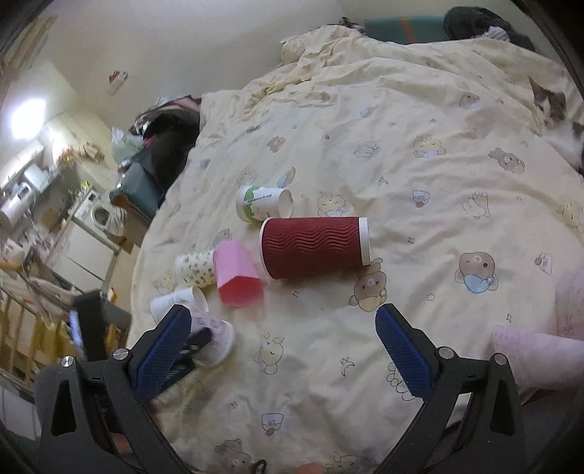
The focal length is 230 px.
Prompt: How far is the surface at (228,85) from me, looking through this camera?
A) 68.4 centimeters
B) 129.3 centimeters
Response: B) 129.3 centimeters

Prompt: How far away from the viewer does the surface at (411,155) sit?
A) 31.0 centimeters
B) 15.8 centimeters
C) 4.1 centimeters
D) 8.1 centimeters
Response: A) 31.0 centimeters

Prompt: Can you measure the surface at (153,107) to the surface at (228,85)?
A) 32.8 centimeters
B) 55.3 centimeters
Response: B) 55.3 centimeters

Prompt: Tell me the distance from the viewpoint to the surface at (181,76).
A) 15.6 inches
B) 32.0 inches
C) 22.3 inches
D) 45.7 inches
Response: D) 45.7 inches

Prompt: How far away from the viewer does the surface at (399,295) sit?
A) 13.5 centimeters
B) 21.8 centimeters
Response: B) 21.8 centimeters

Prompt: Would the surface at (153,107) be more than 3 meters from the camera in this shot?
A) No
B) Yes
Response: A) No

